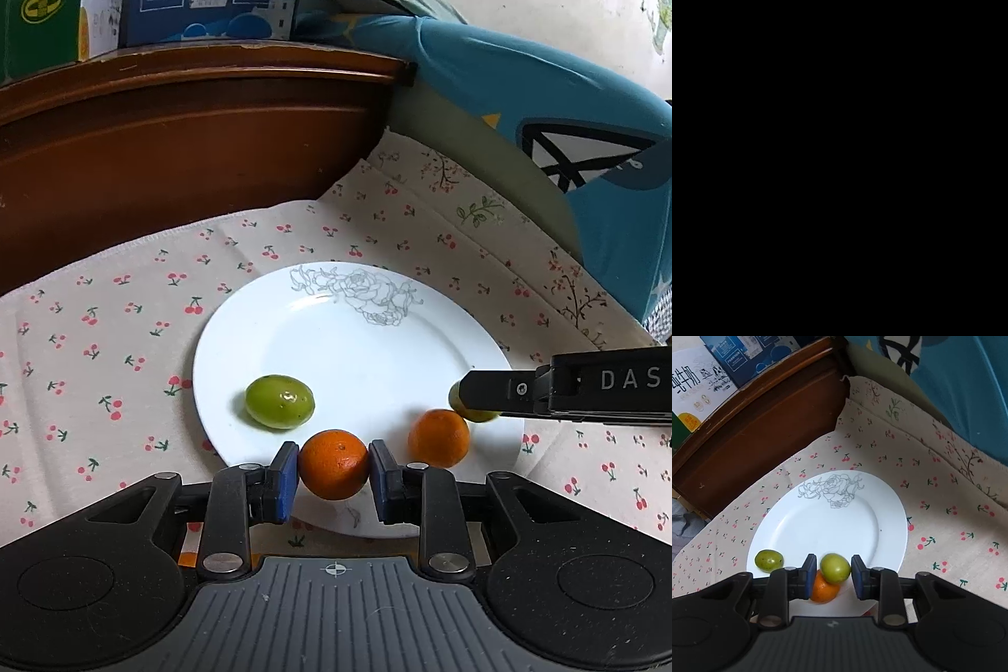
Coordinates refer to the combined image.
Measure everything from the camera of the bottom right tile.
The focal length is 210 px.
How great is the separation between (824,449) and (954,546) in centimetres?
26.5

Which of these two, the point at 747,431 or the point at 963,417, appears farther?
the point at 747,431

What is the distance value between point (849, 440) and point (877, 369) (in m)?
0.138

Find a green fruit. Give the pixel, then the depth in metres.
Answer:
(835, 568), 0.149 metres

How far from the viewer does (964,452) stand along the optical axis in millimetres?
143

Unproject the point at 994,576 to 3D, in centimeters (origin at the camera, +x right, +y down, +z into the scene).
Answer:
(12.9, 5.8, 13.1)

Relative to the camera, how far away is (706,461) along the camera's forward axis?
14.02 inches

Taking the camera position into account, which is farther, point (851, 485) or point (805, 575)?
point (851, 485)

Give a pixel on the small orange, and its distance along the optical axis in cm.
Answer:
(824, 592), 17.1 cm

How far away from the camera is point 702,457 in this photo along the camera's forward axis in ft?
1.142

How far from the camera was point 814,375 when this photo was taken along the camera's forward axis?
0.307 metres

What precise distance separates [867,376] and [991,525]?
0.262 m

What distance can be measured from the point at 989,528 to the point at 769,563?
0.759ft

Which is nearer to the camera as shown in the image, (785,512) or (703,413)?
(785,512)

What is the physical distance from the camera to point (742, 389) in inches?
10.96

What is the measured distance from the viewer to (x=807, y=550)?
23.6 cm

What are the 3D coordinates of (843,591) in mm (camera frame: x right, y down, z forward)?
(3, 80, 182)

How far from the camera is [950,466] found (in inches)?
7.14

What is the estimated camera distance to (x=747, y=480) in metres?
0.416
